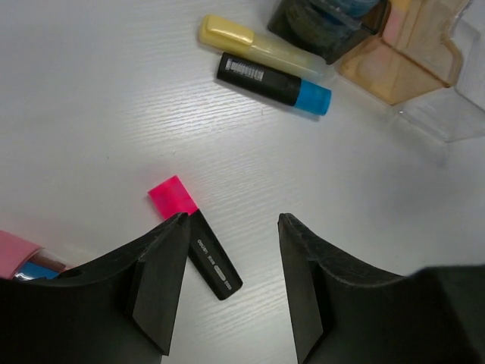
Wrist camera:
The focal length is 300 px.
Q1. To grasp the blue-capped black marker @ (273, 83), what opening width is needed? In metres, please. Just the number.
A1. 0.025

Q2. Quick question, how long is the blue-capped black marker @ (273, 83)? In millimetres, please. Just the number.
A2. 103

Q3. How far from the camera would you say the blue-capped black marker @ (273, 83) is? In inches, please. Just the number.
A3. 9.9

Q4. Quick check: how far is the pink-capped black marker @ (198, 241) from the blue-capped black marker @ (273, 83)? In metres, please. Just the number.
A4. 0.145

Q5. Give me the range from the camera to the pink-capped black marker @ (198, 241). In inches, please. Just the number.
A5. 8.8

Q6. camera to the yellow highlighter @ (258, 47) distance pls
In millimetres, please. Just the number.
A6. 252

